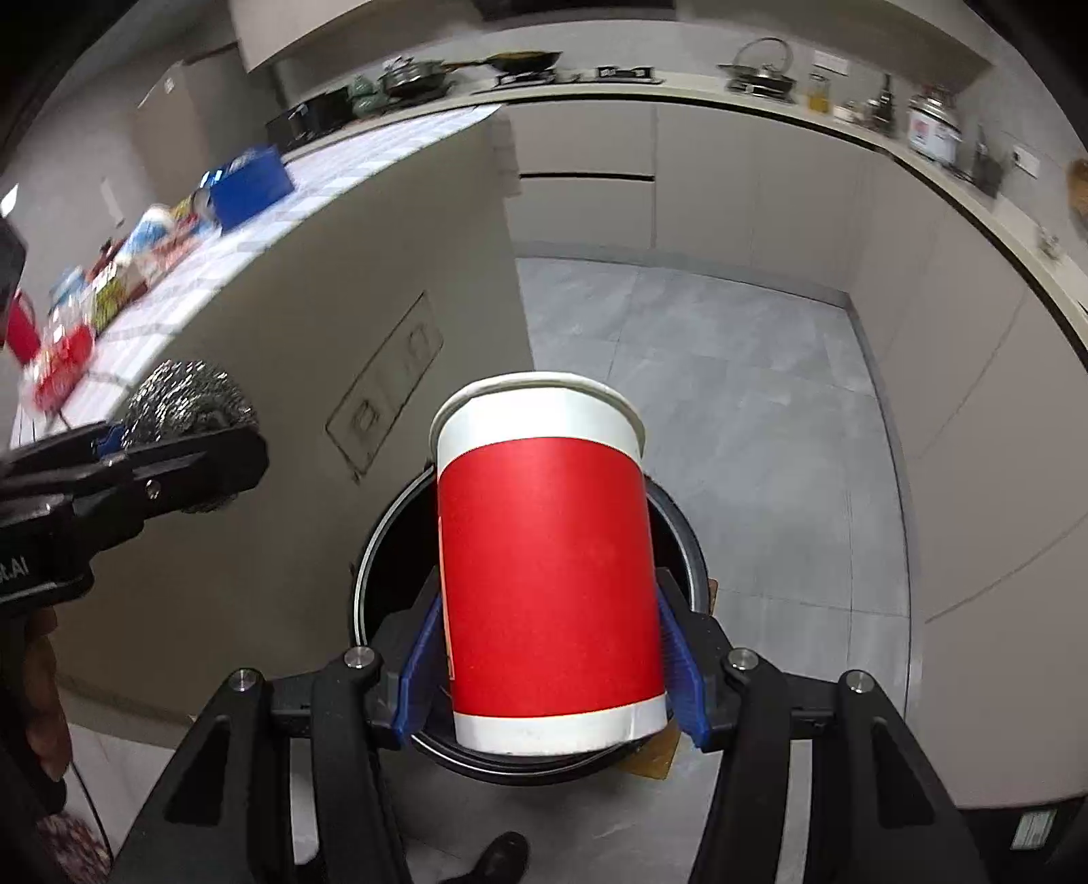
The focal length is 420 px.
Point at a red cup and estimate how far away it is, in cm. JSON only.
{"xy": [545, 551], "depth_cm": 8.2}
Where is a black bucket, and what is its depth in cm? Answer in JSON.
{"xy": [398, 557], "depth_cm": 30.8}
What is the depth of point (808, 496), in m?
0.96
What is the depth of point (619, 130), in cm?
110.3
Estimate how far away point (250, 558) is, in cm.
23.8
